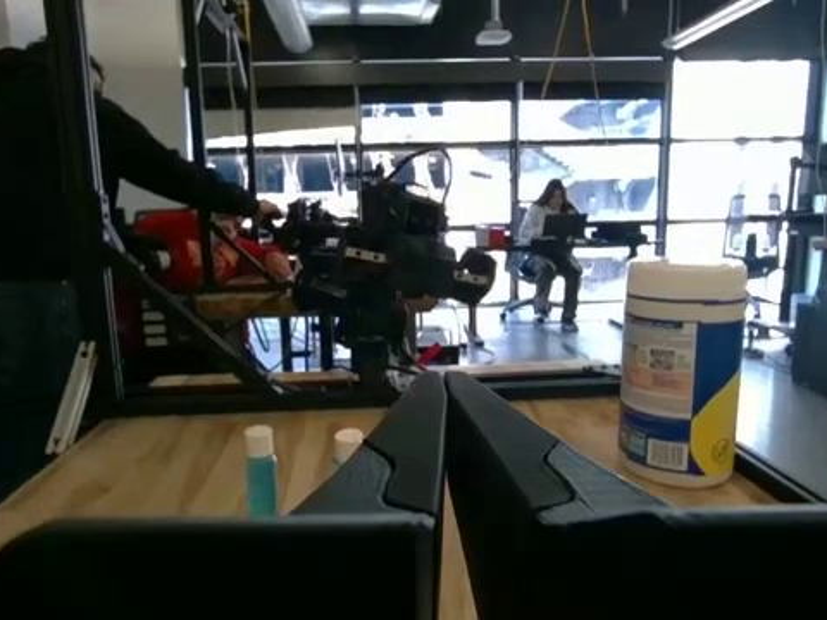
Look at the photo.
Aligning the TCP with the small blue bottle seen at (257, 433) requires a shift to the left.
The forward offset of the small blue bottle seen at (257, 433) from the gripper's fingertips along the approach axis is 305 mm.
